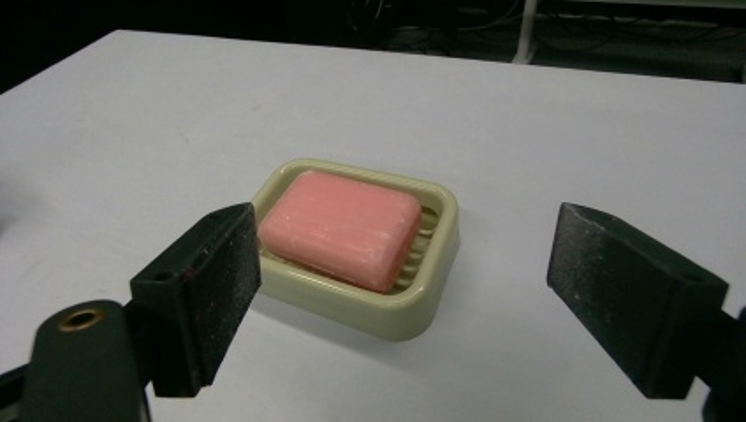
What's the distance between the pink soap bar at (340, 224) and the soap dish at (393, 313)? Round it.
Measured in 3D, the distance from the pink soap bar at (340, 224) to the soap dish at (393, 313) is 5 centimetres.
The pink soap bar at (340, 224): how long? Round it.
The maximum extent of the pink soap bar at (340, 224) is roughly 8 centimetres.
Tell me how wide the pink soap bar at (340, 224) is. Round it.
The span of the pink soap bar at (340, 224) from edge to edge is 5 centimetres.
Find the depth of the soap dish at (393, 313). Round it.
The depth of the soap dish at (393, 313) is 18 centimetres.
